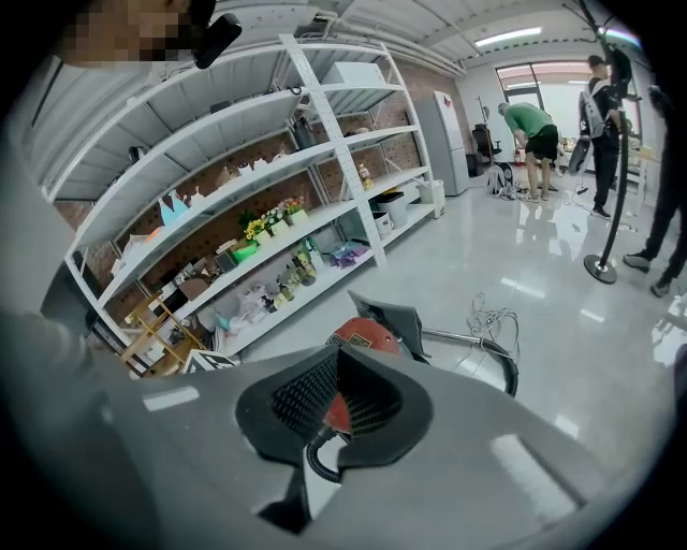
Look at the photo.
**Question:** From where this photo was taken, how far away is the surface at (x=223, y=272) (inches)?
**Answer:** 33.2

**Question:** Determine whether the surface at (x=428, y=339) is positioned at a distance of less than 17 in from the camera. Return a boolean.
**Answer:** False

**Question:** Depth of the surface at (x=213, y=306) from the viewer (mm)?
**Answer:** 1213

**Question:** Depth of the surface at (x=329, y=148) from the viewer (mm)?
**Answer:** 849

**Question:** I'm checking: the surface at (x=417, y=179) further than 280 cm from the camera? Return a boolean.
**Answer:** False

